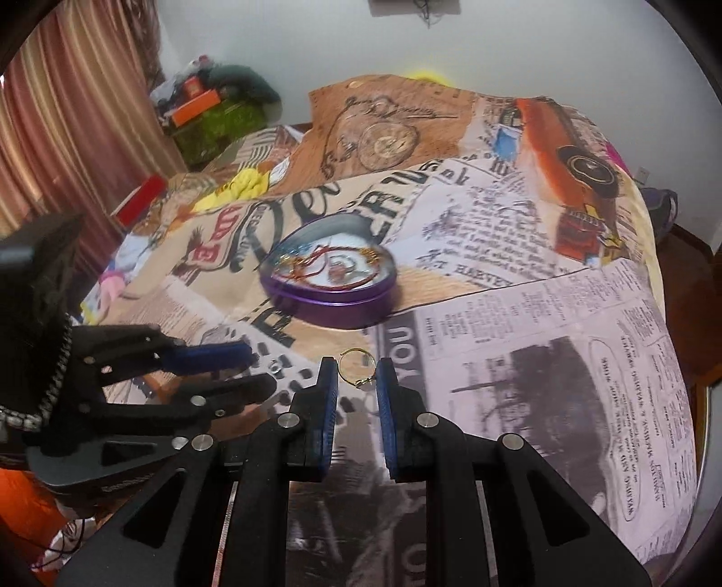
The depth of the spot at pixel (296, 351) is 18.5 cm.
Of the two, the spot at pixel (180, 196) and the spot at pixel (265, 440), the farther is the spot at pixel (180, 196).
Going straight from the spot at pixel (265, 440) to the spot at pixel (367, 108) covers 62.5 cm.
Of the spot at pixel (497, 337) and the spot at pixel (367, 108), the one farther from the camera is the spot at pixel (367, 108).
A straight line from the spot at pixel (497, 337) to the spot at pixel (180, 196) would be 100.9 cm long.
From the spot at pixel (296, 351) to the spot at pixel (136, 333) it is 11.3 cm.
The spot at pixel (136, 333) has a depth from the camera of 14.1 cm.
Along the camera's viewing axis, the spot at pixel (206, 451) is 6.2 cm out.
